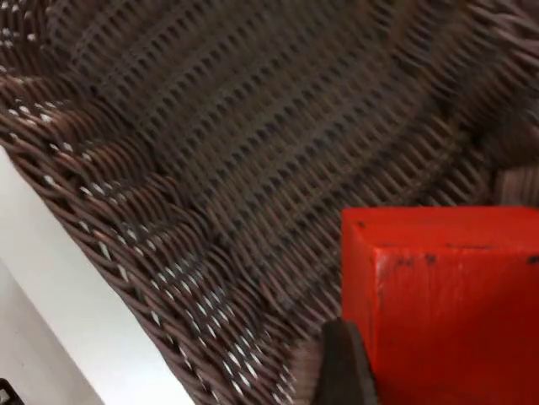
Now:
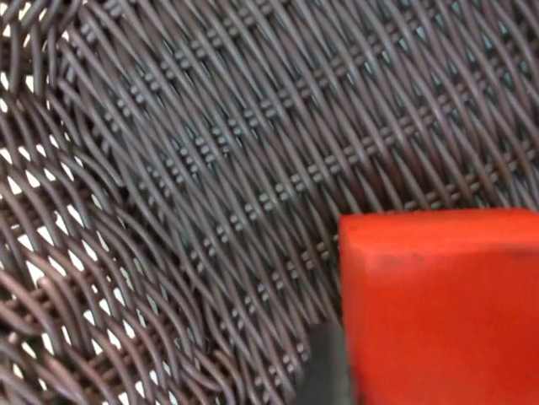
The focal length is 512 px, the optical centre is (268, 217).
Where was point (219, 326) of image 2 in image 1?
[162, 159]
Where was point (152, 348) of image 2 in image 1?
[120, 162]
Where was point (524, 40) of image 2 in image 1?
out of view
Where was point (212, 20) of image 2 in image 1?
out of view
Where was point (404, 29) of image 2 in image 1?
out of view
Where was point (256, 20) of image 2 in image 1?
out of view
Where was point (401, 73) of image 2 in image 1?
out of view
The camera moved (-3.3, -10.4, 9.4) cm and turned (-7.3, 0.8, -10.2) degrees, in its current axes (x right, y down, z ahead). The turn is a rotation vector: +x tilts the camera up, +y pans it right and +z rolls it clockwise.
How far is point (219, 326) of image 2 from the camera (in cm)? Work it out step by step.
Same point in image 1: (162, 159)
Lens distortion: small
Corrected for the turn = (162, 159) rotated by (7.3, -0.8, 10.2) degrees = (170, 72)
Shift in y = 72 - 326 = -254 px
Pixels from centre = 72 - 217 = -145 px
Depth = (focal length * move down - pixels from centre * move ahead) / shift = (512 * (-10.4) - (-145) * 9.4) / (-254) = (-5324.8 - (-1363)) / (-254) = -3961.8 / (-254) = 15.6 cm
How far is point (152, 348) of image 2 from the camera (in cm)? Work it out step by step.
Same point in image 1: (120, 162)
Lens distortion: small
Corrected for the turn = (120, 162) rotated by (7.3, -0.8, 10.2) degrees = (127, 68)
Shift in y = 68 - 348 = -280 px
Pixels from centre = 68 - 217 = -149 px
Depth = (focal length * move down - pixels from centre * move ahead) / shift = (512 * (-10.4) - (-149) * 9.4) / (-280) = (-5324.8 - (-1400.6)) / (-280) = -3924.2 / (-280) = 14.0 cm
